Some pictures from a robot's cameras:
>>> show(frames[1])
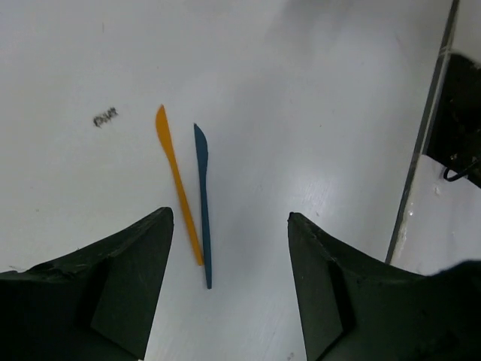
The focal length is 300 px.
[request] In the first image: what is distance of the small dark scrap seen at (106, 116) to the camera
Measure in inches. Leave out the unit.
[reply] 13.0
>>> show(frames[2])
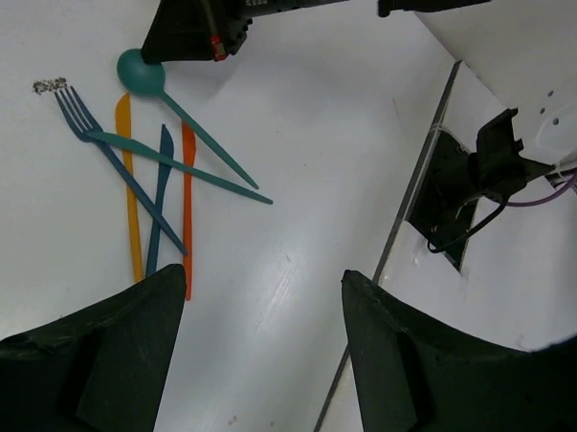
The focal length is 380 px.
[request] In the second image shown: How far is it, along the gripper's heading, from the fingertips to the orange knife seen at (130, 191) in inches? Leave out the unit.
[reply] 6.3
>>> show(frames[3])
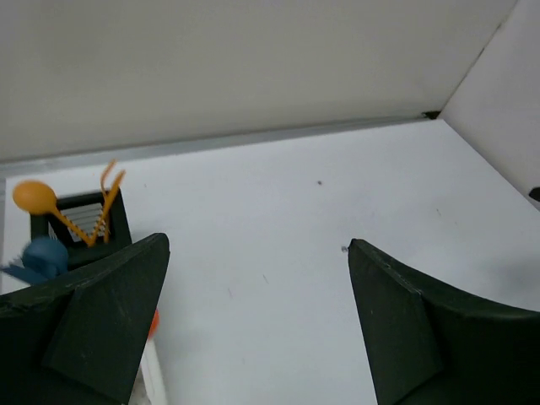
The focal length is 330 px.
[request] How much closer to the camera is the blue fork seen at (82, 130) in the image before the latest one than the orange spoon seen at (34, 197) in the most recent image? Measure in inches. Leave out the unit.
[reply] 2.5
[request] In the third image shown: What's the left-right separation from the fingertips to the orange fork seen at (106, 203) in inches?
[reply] 8.1 left
